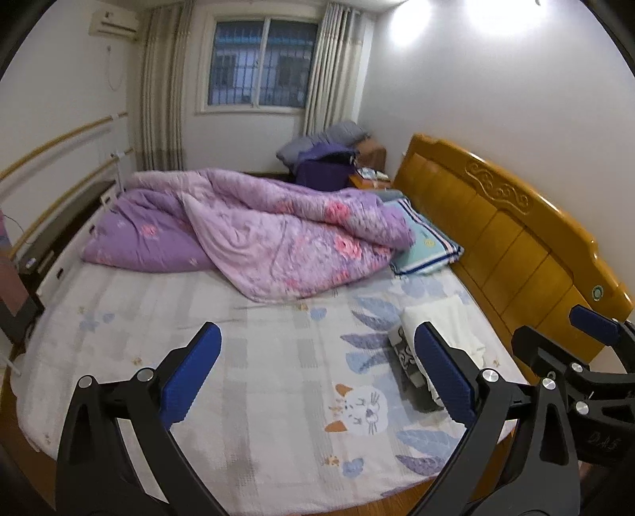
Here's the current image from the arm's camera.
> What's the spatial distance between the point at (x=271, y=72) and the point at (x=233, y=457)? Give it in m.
Estimated: 3.45 m.
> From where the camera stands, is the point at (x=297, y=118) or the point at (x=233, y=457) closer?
That would be the point at (x=233, y=457).
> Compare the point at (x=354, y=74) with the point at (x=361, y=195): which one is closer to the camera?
The point at (x=361, y=195) is closer.
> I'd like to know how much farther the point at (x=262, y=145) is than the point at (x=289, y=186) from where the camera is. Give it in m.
Something like 1.50 m.
